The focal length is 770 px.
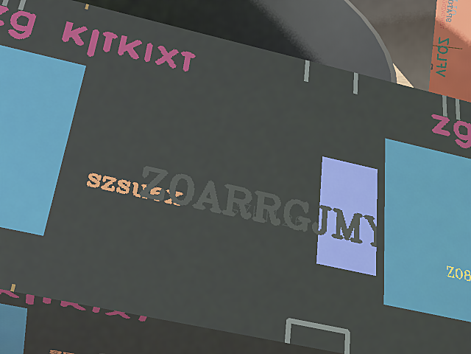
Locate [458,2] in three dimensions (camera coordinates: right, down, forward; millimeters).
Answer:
(130, -102, 452)

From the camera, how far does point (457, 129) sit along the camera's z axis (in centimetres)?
23.7

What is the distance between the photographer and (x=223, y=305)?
0.191 m

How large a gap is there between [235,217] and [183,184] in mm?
16

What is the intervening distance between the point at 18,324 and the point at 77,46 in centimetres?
7.7

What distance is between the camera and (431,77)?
0.477m

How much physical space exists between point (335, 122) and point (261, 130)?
2.4cm

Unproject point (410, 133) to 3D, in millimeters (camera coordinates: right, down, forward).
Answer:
(52, -13, 232)

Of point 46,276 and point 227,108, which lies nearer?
point 46,276

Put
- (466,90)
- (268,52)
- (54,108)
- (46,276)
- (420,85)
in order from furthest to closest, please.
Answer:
(420,85)
(466,90)
(268,52)
(54,108)
(46,276)

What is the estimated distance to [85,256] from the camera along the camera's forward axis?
187 millimetres

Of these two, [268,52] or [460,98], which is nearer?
[268,52]

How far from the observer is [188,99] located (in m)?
0.216

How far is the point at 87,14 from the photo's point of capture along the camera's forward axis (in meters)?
0.221

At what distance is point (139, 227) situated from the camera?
0.638 feet

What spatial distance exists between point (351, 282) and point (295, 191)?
2.9cm

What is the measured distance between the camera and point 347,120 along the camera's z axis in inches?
8.96

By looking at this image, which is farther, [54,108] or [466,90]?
[466,90]

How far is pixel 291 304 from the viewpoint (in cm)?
19.6

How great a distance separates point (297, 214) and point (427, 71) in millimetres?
662

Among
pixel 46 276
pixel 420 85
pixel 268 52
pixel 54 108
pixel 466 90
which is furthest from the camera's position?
pixel 420 85

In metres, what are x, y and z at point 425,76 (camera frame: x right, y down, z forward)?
(0.204, -0.108, 0.834)

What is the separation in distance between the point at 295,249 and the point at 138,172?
0.150 feet
